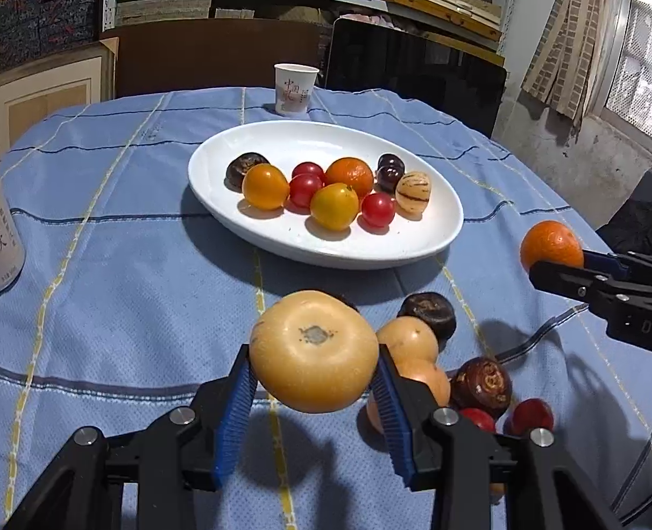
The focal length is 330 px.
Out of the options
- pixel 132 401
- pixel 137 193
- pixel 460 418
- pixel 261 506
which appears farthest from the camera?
pixel 137 193

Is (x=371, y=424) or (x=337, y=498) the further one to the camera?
(x=371, y=424)

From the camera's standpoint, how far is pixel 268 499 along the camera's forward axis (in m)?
0.123

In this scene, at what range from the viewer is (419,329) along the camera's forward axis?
173 millimetres

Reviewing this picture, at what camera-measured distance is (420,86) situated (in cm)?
131.2

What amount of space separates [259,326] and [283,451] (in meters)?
0.080

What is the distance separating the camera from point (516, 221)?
0.339 m

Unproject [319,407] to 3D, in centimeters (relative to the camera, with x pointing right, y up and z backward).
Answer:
(-0.2, -4.4, -9.5)

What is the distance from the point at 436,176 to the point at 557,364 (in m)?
0.227

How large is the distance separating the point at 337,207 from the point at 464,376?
149 mm

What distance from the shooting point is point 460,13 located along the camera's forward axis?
3.744ft

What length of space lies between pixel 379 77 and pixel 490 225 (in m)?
1.166

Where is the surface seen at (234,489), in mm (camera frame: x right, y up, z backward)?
(-41, -103, -123)

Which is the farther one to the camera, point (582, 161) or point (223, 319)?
point (582, 161)

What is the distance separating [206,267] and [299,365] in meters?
0.155

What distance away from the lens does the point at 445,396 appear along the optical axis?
0.473 feet

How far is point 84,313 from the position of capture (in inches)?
6.76

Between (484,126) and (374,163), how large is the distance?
1572 millimetres

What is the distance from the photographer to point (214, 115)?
0.464 metres

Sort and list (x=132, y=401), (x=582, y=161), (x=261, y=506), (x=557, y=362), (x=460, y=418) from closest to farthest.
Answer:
(x=460, y=418)
(x=261, y=506)
(x=132, y=401)
(x=557, y=362)
(x=582, y=161)

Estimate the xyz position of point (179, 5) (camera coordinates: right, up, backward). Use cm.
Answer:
(-55.6, 102.4, -90.2)

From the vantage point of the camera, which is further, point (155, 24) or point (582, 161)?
point (582, 161)

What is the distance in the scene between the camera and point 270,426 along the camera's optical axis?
15.2cm
